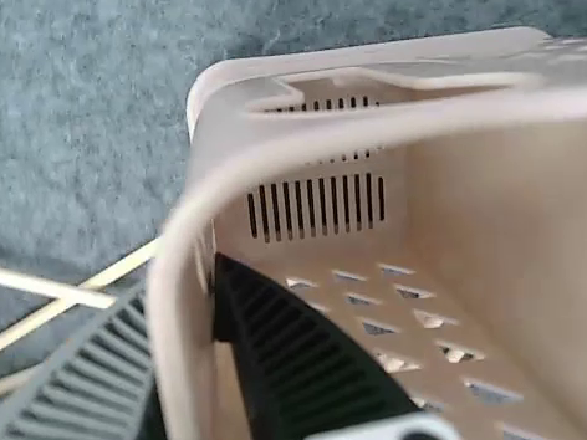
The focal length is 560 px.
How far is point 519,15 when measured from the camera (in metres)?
0.24

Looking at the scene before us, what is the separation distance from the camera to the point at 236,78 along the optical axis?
8.80 inches

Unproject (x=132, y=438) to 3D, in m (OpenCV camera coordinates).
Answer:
(-0.023, 0.031, 0.081)

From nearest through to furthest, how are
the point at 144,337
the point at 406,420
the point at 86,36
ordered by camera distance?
the point at 406,420, the point at 144,337, the point at 86,36

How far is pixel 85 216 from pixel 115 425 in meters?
0.15

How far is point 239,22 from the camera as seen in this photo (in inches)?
8.93

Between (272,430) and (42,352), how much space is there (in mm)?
171

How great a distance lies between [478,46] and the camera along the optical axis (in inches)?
9.21

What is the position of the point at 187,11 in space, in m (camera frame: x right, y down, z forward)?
(-0.043, -0.085, 0.225)

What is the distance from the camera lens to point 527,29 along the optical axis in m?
0.24

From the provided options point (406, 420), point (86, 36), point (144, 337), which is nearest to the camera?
point (406, 420)

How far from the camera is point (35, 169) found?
0.22 metres

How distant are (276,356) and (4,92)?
0.583ft

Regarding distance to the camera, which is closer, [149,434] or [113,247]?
[149,434]

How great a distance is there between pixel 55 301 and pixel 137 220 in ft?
0.15

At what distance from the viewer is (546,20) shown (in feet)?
0.80

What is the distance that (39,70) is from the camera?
0.717 ft

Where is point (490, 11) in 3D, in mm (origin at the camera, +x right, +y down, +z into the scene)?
(84, -89, 242)

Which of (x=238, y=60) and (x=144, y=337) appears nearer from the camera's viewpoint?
(x=144, y=337)

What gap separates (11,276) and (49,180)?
0.04m

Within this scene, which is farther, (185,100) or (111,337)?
(185,100)

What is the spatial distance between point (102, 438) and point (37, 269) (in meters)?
0.16

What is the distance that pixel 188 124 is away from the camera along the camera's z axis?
0.742 feet
